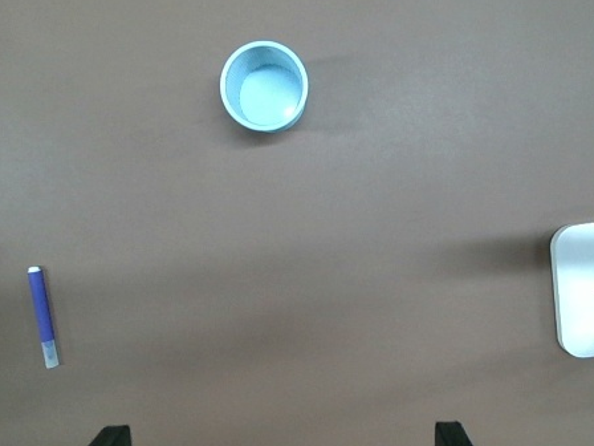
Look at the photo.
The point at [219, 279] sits 25.7 in from the camera.
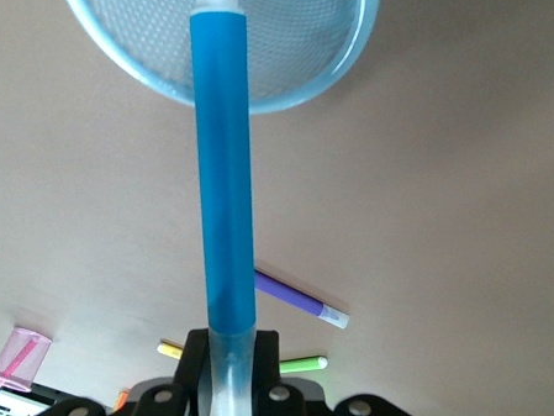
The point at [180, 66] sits 6.4 in from the camera.
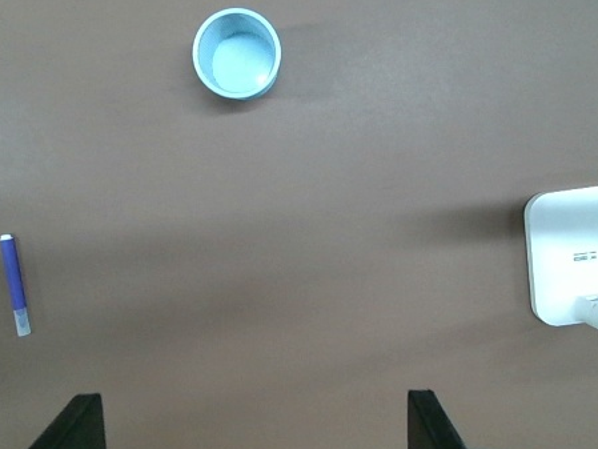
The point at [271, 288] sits 25.9 in from the camera.
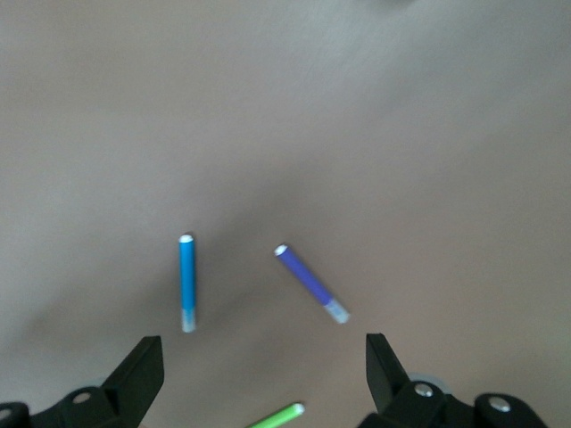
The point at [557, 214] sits 16.4 in from the camera.
